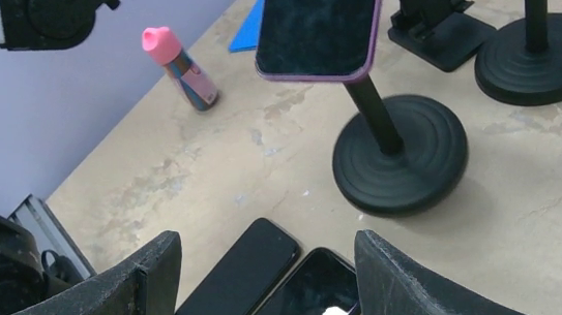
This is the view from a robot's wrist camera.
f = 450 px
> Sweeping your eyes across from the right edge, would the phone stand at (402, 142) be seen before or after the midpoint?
before
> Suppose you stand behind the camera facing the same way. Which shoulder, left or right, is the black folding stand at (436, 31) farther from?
left
